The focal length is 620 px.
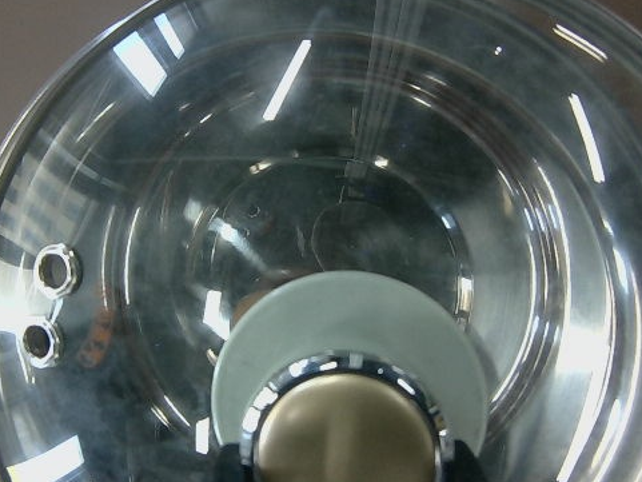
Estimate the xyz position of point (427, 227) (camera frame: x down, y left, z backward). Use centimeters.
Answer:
(-0.6, -4.8, -27.7)

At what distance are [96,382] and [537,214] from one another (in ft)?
0.596

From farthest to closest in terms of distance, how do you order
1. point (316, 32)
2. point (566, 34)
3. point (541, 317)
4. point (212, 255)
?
point (212, 255) → point (541, 317) → point (316, 32) → point (566, 34)

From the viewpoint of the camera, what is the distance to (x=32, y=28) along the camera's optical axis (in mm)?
323

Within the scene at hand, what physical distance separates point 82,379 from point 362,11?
0.528ft

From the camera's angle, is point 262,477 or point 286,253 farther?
point 286,253

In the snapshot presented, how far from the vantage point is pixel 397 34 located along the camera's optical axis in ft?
0.687

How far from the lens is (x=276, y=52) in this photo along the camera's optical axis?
0.713 ft

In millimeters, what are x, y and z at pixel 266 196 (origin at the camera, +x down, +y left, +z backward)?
(-20, 25, -276)

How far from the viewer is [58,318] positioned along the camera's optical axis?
213 millimetres

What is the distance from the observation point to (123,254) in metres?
0.240

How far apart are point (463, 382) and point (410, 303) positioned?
0.024 meters

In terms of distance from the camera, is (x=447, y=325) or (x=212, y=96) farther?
(x=212, y=96)

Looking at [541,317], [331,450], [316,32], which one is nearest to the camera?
[331,450]

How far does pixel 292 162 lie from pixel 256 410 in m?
0.153

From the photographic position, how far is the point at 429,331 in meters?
0.152

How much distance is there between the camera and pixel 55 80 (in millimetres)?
183

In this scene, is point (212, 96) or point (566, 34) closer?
point (566, 34)

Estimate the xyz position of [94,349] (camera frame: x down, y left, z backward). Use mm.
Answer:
(40, 84, -226)

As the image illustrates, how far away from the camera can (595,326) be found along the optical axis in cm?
22.3

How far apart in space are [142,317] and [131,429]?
4.5 cm

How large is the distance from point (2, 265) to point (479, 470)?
0.157m

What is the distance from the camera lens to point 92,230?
0.727 ft
